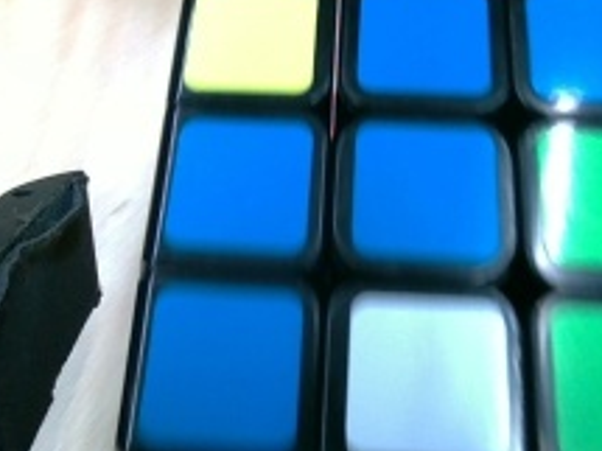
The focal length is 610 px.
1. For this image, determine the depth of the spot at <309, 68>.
6 cm.
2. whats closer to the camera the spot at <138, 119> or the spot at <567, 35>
The spot at <567, 35>.
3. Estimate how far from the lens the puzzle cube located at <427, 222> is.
6 cm.
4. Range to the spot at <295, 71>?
6 cm.
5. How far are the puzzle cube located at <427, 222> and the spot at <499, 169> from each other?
1 cm.
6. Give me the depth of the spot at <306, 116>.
6 cm.
